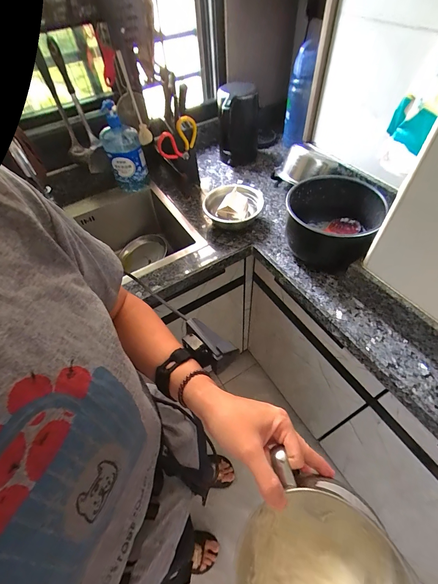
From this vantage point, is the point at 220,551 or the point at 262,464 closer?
the point at 262,464

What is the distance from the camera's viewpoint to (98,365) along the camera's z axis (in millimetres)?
216

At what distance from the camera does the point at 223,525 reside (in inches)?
40.86

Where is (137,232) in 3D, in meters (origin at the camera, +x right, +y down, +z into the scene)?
(-0.312, -0.229, 1.077)

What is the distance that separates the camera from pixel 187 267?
751 millimetres

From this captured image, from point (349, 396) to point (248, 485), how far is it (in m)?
0.656

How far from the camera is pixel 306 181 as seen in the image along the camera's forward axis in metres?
0.724

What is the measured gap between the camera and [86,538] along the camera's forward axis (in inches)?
7.68

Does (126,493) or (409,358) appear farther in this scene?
(409,358)

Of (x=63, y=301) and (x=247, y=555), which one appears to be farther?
(x=247, y=555)

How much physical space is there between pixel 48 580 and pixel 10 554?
37mm

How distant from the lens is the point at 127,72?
82.7 centimetres

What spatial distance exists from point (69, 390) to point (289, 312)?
2.306 feet

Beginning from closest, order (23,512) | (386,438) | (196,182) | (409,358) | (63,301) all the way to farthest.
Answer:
(23,512) < (63,301) < (409,358) < (386,438) < (196,182)

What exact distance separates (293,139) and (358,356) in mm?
838

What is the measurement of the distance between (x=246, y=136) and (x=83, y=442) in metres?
1.021

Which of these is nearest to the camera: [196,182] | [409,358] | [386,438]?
[409,358]

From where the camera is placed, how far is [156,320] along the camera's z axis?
38.2 cm

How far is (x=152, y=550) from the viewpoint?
316 millimetres

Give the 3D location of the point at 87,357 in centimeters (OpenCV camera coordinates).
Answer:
(-9.9, 4.9, 21.0)

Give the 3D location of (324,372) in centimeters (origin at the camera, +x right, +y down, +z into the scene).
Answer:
(30.6, 23.5, 81.4)

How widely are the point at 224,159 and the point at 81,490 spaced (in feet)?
3.471

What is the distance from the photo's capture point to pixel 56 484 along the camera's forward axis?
0.572ft
